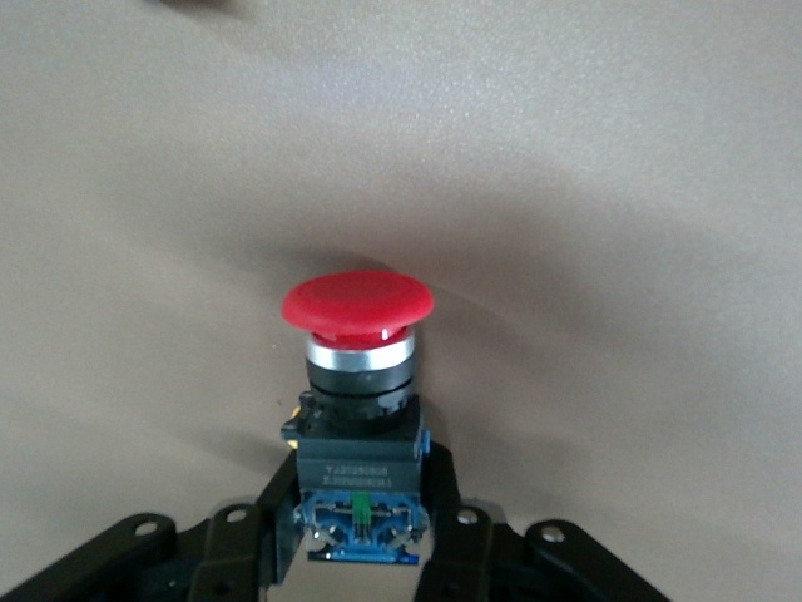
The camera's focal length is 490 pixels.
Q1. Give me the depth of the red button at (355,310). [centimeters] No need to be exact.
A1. Around 12 cm.

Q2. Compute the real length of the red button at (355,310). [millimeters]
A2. 38 mm, roughly.

